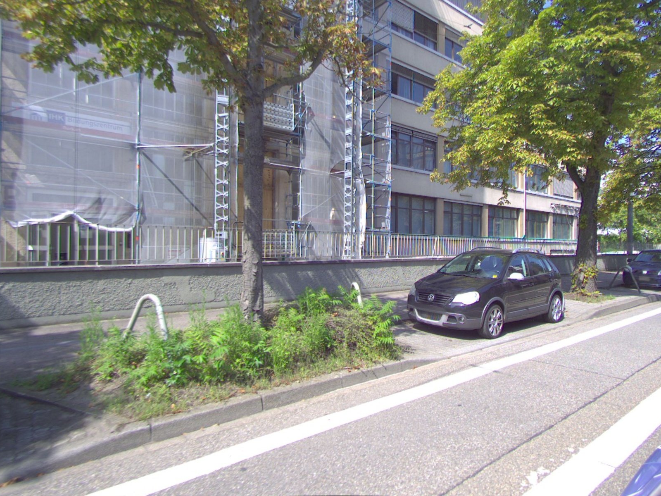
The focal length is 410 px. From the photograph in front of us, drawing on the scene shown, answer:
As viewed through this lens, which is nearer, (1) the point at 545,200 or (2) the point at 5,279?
(2) the point at 5,279

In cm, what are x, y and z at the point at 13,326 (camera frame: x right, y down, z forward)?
(-510, 121, 676)

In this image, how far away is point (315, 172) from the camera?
17.0 meters

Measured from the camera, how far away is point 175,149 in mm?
13167

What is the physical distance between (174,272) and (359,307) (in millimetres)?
3964

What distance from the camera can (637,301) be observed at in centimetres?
1113

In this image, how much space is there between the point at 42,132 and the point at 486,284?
1168 cm

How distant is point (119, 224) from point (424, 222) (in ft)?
63.7

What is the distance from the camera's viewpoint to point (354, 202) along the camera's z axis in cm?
1707

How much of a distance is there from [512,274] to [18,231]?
1252 centimetres

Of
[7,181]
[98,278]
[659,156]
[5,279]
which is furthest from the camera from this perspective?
[659,156]

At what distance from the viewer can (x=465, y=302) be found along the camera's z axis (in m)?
6.88

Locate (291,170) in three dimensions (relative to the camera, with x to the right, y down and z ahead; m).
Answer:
(-1.52, -2.99, 16.40)

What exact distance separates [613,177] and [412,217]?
11.1 m

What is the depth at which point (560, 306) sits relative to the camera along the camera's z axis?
863 centimetres

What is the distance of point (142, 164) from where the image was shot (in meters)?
12.8

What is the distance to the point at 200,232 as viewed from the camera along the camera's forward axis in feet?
28.7

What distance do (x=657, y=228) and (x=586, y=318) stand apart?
55.7 metres

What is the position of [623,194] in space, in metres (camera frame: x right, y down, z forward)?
(15.68, -2.77, 21.51)

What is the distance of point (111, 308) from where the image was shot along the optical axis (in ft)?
25.0

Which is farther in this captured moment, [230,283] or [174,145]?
[174,145]

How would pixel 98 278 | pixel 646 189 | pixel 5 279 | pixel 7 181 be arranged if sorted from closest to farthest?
pixel 5 279, pixel 98 278, pixel 7 181, pixel 646 189

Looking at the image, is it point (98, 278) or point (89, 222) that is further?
point (89, 222)
